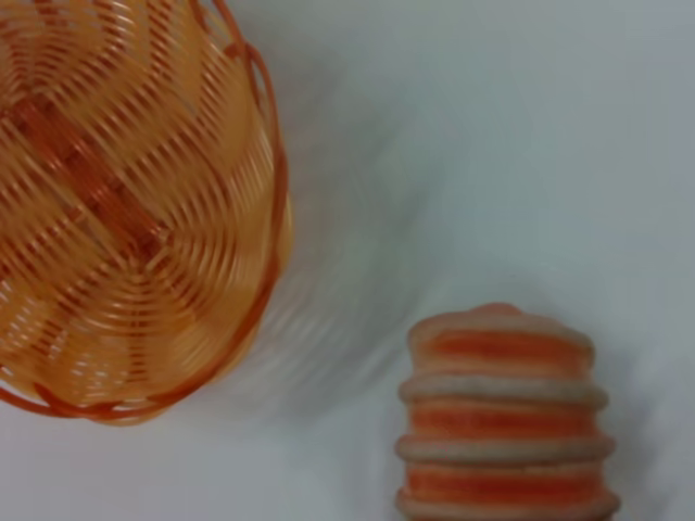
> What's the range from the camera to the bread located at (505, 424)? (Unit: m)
0.174 m
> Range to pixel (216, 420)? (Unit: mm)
214 mm
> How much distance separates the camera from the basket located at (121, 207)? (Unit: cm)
21.9 cm
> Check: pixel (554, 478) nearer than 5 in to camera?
no
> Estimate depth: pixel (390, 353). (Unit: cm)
21.4 cm
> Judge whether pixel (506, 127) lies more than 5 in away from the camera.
yes
